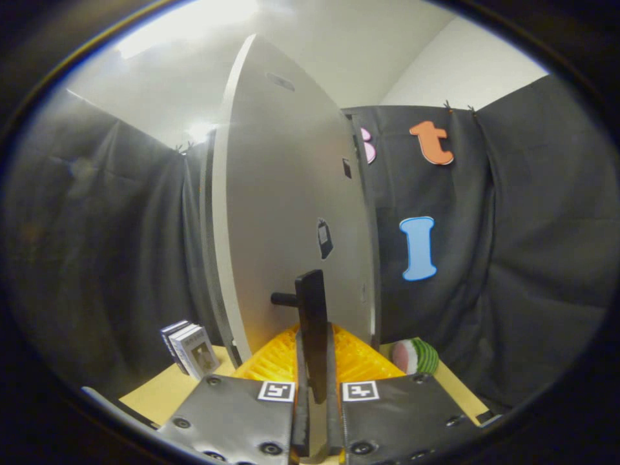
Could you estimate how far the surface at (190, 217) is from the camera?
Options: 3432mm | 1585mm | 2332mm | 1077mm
1077mm
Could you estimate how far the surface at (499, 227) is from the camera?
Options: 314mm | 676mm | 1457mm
676mm
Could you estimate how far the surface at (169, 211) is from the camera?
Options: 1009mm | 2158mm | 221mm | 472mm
1009mm
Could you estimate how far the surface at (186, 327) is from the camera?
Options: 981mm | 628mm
628mm
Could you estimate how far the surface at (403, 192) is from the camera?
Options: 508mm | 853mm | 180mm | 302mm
853mm
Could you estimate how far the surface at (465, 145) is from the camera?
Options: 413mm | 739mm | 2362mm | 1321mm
739mm
